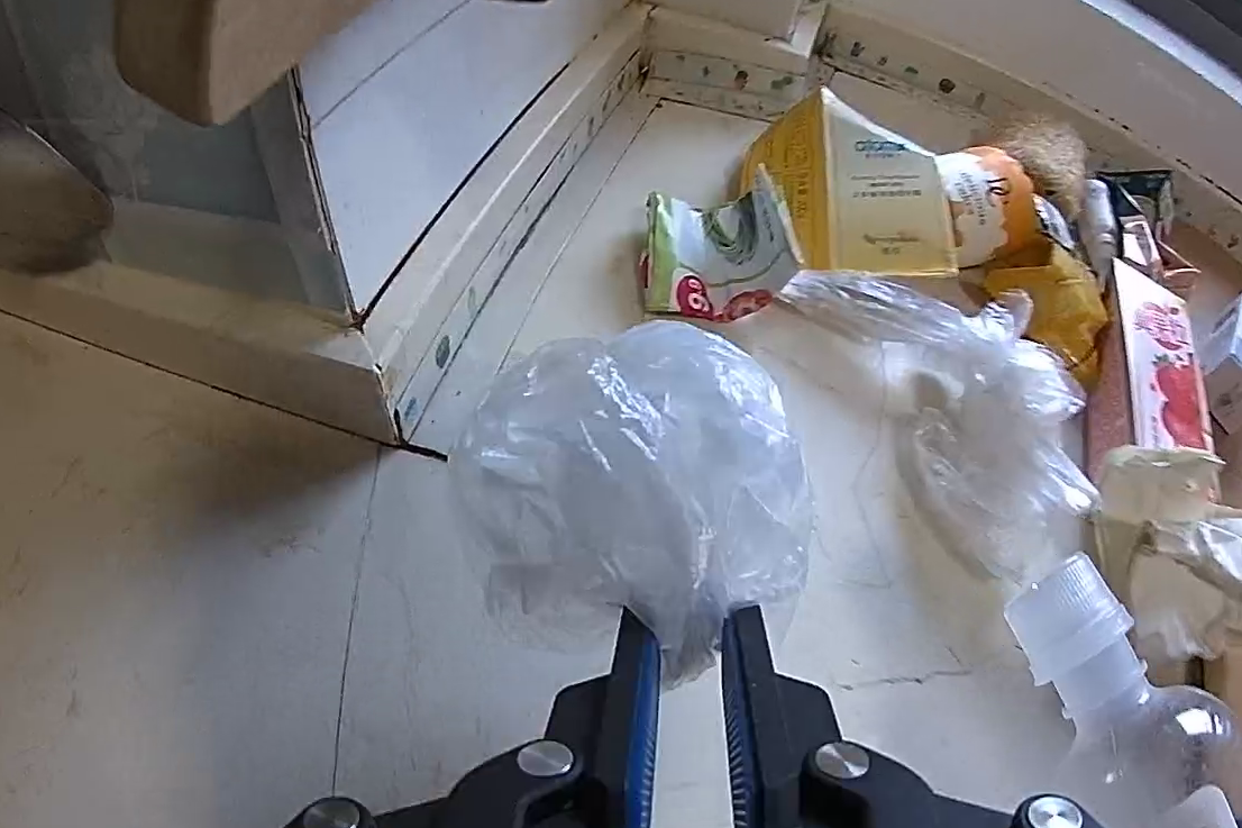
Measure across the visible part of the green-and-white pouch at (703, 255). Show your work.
Physical size: about 5.7 cm
Opposite edges: (642, 265), (794, 241)
Apparent size = sqrt((794 - 642)^2 + (265 - 241)^2) = 154 px
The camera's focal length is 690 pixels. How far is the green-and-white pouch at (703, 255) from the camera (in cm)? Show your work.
Distance from the camera = focal length * physical size / apparent size = 690 * 5.7 / 154 = 25.5 cm
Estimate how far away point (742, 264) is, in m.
0.266
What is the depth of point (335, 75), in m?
0.126
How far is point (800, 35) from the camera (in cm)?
33.2
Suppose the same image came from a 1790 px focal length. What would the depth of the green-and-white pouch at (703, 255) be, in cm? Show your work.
Distance from the camera = focal length * physical size / apparent size = 1790 * 5.7 / 154 = 66.3 cm
